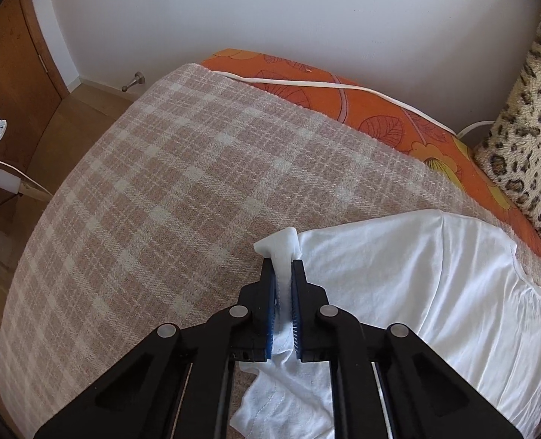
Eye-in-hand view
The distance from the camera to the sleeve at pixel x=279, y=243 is 4.8 inches.
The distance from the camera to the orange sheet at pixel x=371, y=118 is 7.3 inches.
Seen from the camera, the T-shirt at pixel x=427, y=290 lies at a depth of 4.5 inches.
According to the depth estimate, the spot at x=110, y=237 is 5.1 inches from the camera.
